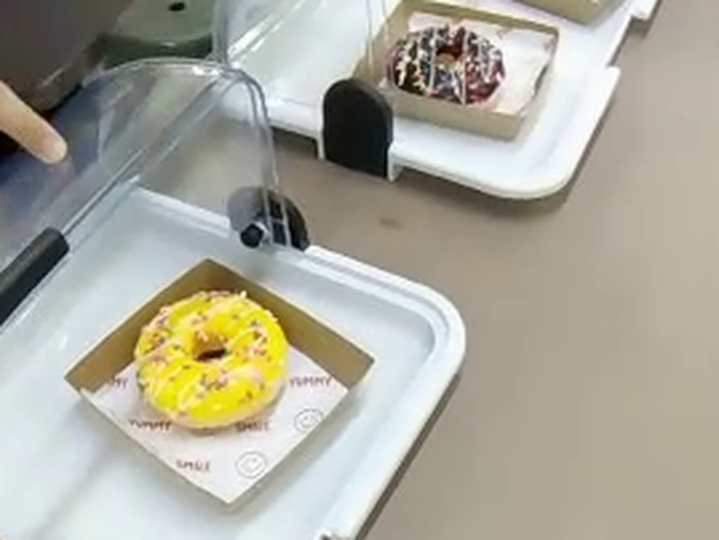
the depth at pixel x=498, y=298? Use centimetres.
Answer: 65 cm
Is pixel x=375, y=33 more in the foreground than pixel x=340, y=431? Write 1 for yes and 0 for no.
Answer: 0
How distant is pixel x=105, y=522 from pixel x=340, y=431? Use centimetres.
Answer: 15 cm
Depth-wise, how much farther is pixel x=567, y=338 than pixel x=105, y=522? Use centimetres.
Answer: 9 cm
